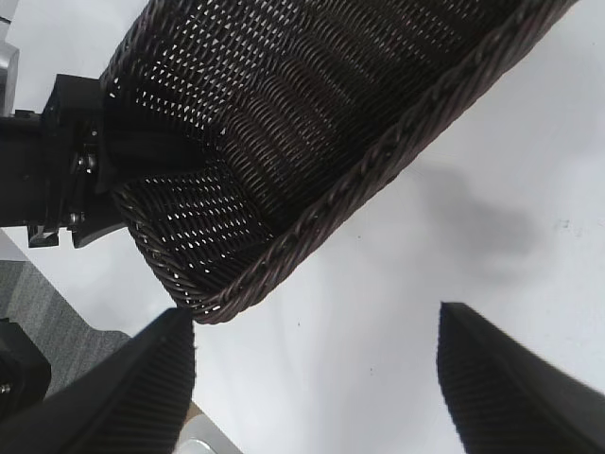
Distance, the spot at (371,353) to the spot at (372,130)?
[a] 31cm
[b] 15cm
b
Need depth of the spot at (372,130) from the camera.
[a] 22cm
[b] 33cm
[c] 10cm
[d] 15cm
b
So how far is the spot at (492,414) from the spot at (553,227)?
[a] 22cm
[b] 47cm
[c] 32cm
a
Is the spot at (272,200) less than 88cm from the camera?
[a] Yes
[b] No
a
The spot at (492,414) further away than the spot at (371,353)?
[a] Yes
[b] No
b
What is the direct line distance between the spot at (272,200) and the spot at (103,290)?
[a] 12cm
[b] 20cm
b
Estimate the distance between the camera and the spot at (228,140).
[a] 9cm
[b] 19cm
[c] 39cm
c
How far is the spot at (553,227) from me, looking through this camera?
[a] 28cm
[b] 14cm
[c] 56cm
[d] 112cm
a
